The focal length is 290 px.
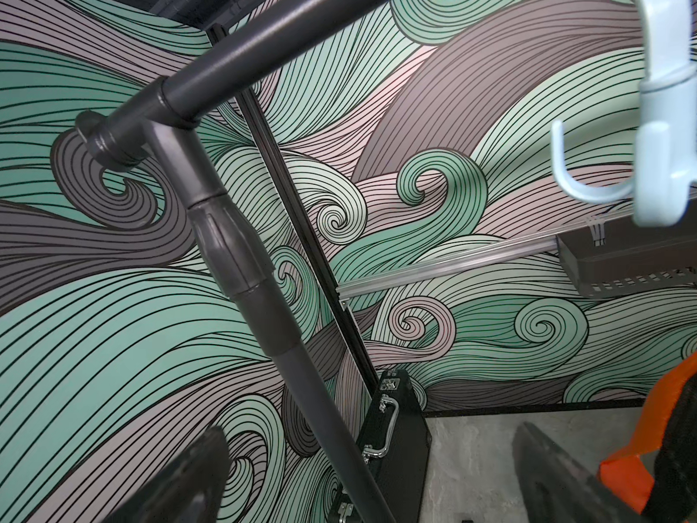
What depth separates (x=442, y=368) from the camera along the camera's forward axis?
738 millimetres

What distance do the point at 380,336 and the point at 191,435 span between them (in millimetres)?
476

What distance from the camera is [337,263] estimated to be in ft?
2.36

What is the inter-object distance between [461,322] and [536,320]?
15.8 centimetres

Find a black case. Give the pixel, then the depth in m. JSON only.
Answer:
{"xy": [391, 435], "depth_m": 0.504}

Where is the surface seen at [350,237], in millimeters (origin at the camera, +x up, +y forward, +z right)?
(51, 685, 6)

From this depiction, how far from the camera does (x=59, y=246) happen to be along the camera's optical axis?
0.32m

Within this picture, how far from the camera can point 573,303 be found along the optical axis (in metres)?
0.57

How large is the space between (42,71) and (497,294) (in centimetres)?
76.2

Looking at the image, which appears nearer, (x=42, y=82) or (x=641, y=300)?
(x=42, y=82)

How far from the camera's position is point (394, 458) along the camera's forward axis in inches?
19.80

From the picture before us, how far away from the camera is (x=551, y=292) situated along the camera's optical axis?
1.910ft

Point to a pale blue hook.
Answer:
(662, 149)

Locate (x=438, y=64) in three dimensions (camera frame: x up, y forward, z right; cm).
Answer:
(32.0, 50.6, 15.8)

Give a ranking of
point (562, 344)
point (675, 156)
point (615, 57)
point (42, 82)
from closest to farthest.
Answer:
point (675, 156) < point (42, 82) < point (615, 57) < point (562, 344)

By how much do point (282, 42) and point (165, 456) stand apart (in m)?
0.42

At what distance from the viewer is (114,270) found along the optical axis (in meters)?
0.36

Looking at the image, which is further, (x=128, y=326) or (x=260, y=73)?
(x=128, y=326)

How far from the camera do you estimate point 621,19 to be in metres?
0.41
